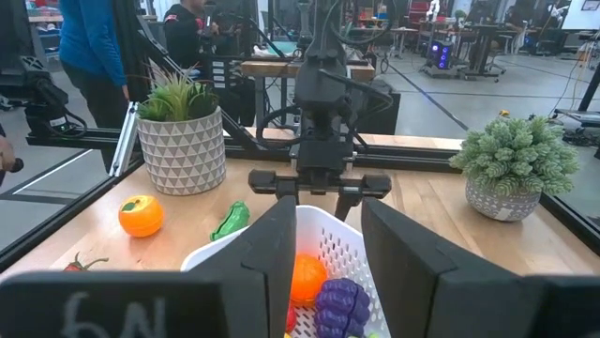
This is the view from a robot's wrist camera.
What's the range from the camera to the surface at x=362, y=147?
0.64 m
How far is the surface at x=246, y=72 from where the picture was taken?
1.89 m
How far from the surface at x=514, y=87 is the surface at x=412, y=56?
1.62 m
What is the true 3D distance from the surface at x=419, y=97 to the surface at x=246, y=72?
3.35 m
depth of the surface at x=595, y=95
3.77 m
